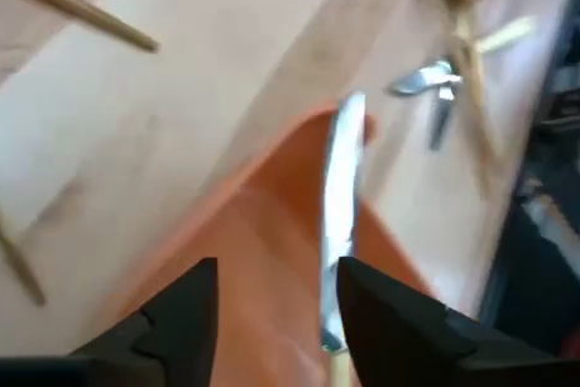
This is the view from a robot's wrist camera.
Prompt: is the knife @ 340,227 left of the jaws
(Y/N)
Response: N

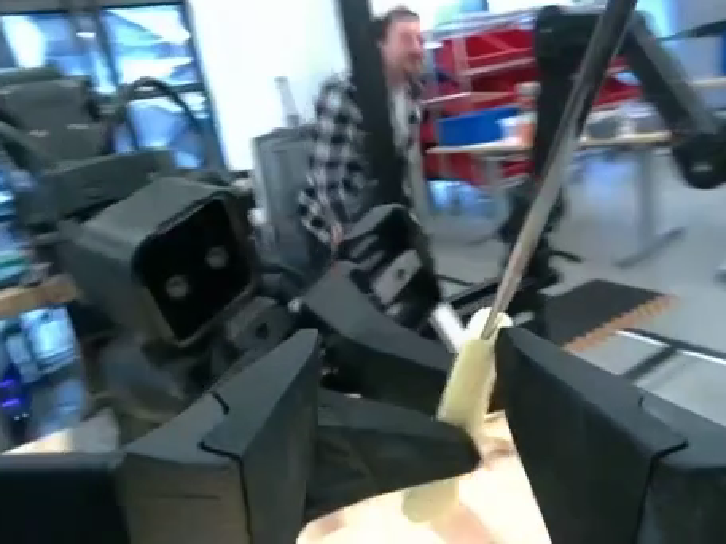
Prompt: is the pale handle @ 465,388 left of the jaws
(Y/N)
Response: N

